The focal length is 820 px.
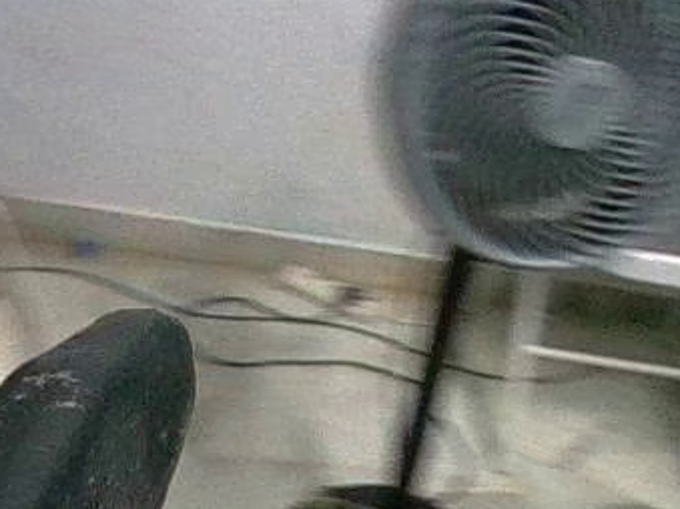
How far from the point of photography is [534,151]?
56.9 cm

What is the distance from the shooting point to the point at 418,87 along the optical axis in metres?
0.540

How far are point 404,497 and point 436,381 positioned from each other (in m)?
0.158

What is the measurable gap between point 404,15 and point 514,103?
0.315 ft

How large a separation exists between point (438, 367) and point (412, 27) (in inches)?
15.02

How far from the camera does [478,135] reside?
0.565 metres

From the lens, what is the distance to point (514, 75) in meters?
0.547

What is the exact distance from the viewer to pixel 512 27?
0.537m

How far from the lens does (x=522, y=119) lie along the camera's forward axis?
55.8cm

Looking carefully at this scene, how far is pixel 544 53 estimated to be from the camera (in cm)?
54.4

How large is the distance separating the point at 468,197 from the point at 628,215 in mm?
125

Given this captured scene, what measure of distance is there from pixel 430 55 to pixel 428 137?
0.054 meters

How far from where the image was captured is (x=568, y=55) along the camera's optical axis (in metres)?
0.544

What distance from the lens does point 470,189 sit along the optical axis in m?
0.577

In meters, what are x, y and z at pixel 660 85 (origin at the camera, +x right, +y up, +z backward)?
(0.224, 0.118, -0.565)

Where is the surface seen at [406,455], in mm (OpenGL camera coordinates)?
(71, -215, -856)

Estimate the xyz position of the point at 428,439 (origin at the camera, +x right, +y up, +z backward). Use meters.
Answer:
(0.093, -0.196, -0.849)
